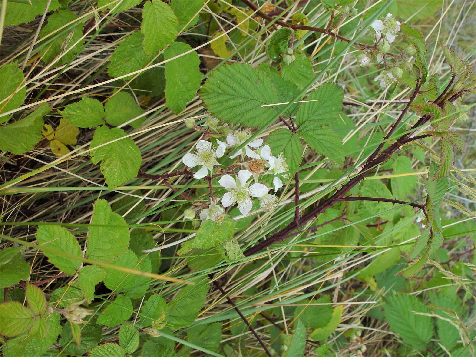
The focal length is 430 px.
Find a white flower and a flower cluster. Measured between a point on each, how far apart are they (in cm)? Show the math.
White flower: at (241, 191), depth ~ 26.4 cm
Flower cluster: at (241, 181), depth ~ 26.0 cm
Difference in the image plane ~ 0.6 cm
Depth difference = 26.4 - 26.0 = 0.4 cm
Total distance = sqrt(difference in the image plane**2 + depth difference**2) = sqrt(0.6**2 + 0.4**2) = 0.7 cm
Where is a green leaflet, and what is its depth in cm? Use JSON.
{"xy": [239, 94], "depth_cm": 29.7}
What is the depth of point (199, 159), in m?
0.270
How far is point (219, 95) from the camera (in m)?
0.295
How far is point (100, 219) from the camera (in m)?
0.282
